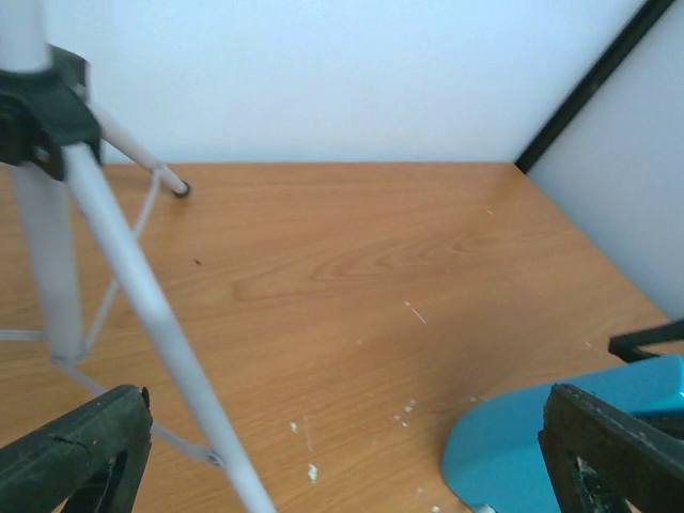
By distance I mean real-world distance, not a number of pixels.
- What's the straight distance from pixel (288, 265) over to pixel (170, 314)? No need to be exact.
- 288 mm
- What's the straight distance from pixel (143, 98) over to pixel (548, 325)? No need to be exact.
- 568 mm
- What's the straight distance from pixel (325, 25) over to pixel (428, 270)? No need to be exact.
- 318 mm
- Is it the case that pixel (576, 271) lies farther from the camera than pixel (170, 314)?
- yes
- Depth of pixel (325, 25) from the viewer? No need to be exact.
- 467 mm
